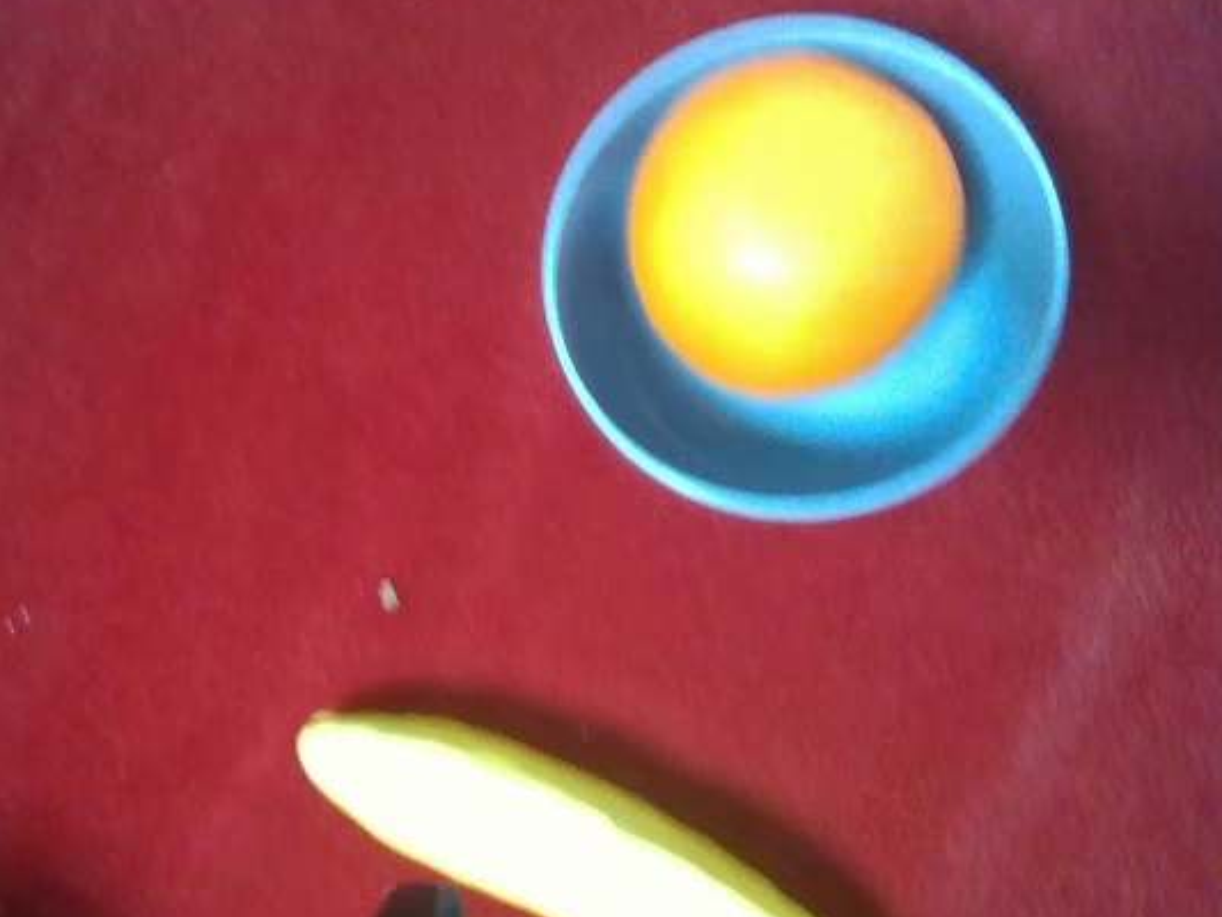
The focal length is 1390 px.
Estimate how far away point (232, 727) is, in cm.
38.1
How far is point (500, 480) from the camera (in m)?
0.373
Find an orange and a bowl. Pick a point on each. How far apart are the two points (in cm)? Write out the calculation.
Orange: at (796, 221), depth ≈ 32.6 cm
Bowl: at (782, 464), depth ≈ 35.8 cm
Offset across the image ≈ 5.5 cm
Depth offset = 35.8 - 32.6 = 3.2 cm
Straight-line distance = √(offset across the image² + depth offset²) = √(5.5² + 3.2²) = 6.4 cm
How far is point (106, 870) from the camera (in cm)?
38.6
